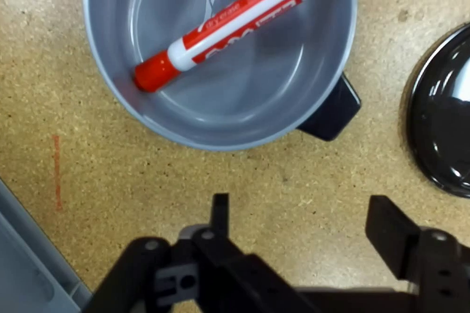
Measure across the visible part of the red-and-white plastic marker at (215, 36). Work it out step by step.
Actual size: about 1.6 cm
Edge pixels: (206, 21), (222, 48)
Apparent size = sqrt((222 - 206)^2 + (48 - 21)^2) = 31 px
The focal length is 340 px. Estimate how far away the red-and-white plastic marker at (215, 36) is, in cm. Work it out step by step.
Depth = focal length * actual size / apparent size = 340 * 1.6 / 31 = 17.5 cm
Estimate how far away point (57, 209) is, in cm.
23.9
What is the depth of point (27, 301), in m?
0.225
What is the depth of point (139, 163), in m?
0.234
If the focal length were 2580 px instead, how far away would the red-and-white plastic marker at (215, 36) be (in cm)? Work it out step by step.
Depth = focal length * actual size / apparent size = 2580 * 1.6 / 31 = 133.2 cm
